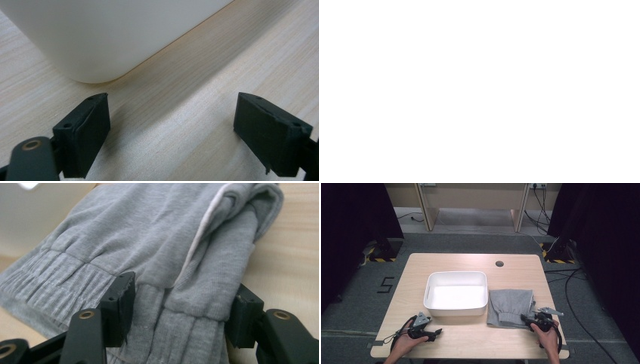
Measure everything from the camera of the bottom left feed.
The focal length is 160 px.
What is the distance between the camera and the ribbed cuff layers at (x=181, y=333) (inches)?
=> 3.1 in from the camera.
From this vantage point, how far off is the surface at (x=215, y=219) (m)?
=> 0.089 m from the camera.
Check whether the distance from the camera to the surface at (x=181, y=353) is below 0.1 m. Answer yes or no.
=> Yes.
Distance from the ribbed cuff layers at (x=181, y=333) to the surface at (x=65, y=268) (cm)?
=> Roughly 11.8 cm in a straight line.
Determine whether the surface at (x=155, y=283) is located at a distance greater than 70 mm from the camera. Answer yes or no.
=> Yes.
